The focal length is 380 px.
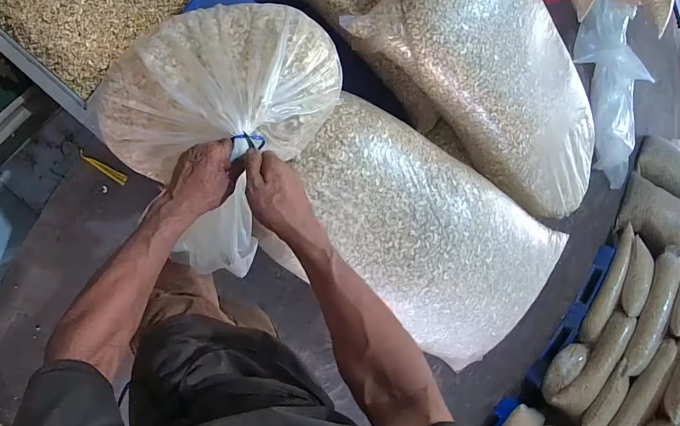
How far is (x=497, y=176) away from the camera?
3.401 feet

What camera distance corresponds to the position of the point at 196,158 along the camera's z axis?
0.445 metres

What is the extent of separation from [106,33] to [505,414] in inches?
121.97

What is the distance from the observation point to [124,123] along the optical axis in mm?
552

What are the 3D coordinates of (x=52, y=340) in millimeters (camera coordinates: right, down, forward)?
(-278, 134, 280)

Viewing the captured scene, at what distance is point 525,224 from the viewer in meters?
0.981

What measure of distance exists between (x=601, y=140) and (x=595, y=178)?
24.0 centimetres

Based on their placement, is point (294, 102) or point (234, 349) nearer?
point (234, 349)

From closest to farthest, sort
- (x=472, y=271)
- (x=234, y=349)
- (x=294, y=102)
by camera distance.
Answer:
(x=234, y=349) → (x=294, y=102) → (x=472, y=271)

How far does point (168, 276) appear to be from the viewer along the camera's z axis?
0.622 meters

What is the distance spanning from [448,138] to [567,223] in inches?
57.78

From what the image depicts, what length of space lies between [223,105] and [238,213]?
16.1 centimetres

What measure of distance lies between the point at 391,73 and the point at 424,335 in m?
0.708

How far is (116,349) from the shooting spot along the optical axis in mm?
332

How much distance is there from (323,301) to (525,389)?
8.488ft

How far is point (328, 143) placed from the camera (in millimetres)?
789

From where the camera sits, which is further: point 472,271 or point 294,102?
point 472,271

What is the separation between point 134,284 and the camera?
36.1cm

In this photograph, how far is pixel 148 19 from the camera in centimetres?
90.3

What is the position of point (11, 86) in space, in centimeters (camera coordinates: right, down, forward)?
(-116.0, -47.5, 92.4)

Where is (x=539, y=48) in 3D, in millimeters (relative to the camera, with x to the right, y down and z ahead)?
(562, -419, 843)

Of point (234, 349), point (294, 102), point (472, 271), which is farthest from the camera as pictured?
point (472, 271)
